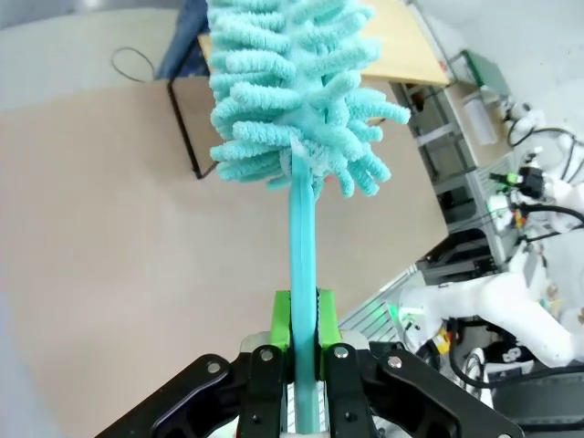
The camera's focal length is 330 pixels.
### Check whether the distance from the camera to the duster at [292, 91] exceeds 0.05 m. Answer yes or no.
yes

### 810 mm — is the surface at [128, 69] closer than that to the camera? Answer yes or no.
yes

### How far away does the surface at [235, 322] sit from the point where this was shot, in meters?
Estimated at 0.574 m.

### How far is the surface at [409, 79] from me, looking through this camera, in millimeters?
The surface at [409, 79] sits about 463 mm away.

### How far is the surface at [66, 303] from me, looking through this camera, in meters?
The camera is 0.413 m from the surface at [66, 303].

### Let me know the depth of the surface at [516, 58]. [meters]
Around 2.616 m.

